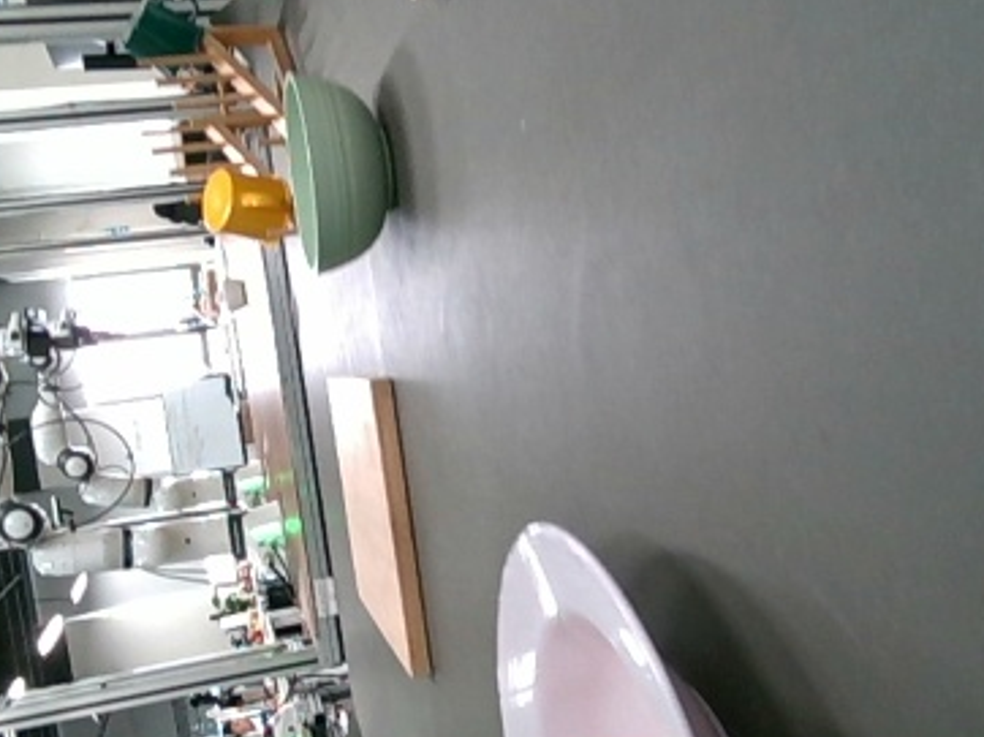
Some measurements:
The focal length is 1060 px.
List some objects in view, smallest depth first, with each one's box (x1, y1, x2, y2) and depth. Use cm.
green bowl: [285, 73, 394, 272], 65.9 cm
wooden cutting board: [329, 378, 432, 677], 86.3 cm
yellow mug: [201, 169, 294, 242], 106.6 cm
wooden dish rack: [152, 24, 294, 188], 119.1 cm

